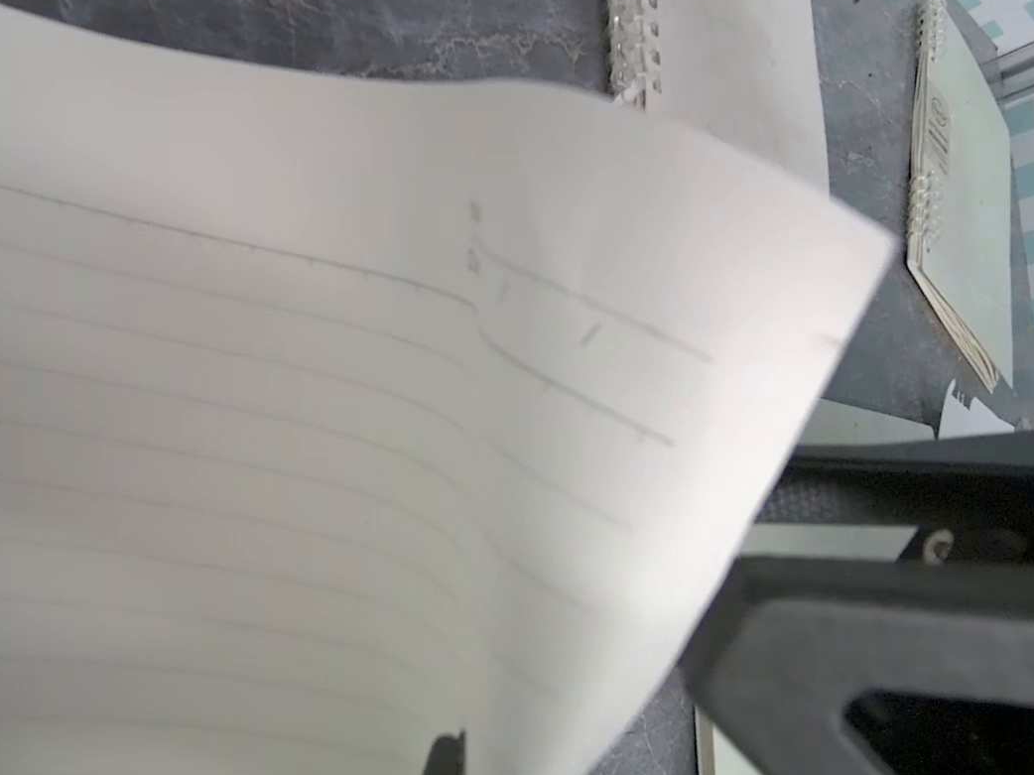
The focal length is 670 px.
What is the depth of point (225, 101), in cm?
14.2
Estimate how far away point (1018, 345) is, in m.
0.501
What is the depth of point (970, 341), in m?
0.418
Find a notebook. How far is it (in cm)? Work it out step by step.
Position in the image: (962, 137)
Opposite edges: (957, 33), (959, 348)
Apparent size = sqrt((959 - 957)^2 + (348 - 33)^2) = 315 px
True size: about 21.9 cm
Depth = focal length * true size / apparent size = 670 * 21.9 / 315 = 46.6 cm
